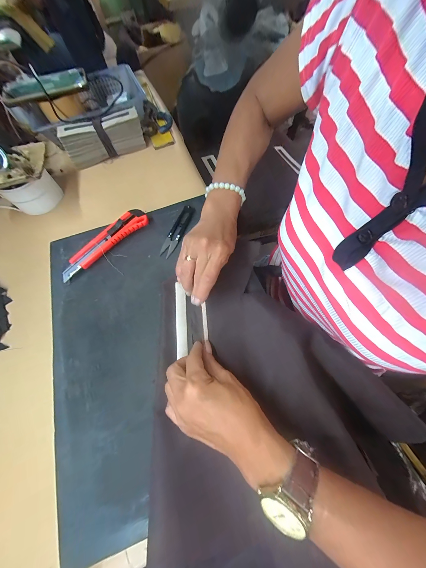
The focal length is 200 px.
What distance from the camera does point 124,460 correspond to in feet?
0.701

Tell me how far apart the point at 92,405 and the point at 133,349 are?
75 mm

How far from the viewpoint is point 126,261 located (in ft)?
1.031

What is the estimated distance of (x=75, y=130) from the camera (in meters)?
0.388

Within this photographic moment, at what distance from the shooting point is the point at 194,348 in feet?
0.790

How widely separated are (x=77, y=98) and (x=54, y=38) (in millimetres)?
1277

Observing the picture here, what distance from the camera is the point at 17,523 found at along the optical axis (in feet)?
0.770

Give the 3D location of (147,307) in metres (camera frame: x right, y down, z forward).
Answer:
(-0.093, 0.033, 0.281)

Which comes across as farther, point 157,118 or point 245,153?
point 157,118

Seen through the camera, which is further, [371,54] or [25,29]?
[25,29]

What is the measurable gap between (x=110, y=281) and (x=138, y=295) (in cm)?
5.4

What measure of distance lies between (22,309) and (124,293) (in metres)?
0.186

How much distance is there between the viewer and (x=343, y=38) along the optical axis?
0.483 ft

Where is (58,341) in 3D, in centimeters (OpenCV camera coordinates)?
(-20.6, 7.7, 26.6)

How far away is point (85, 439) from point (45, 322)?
0.206 metres

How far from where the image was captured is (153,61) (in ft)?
2.010

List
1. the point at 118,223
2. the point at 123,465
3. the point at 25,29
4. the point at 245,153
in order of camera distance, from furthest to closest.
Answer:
the point at 25,29
the point at 118,223
the point at 245,153
the point at 123,465

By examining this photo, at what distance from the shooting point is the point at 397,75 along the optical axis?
0.119 m

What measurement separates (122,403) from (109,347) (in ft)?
0.230

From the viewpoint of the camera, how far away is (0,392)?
28.1 centimetres

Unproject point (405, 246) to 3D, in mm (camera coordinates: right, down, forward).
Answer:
(125, -24, 130)

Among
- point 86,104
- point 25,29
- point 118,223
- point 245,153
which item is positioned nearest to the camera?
point 245,153

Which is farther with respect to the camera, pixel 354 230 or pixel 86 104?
pixel 86 104
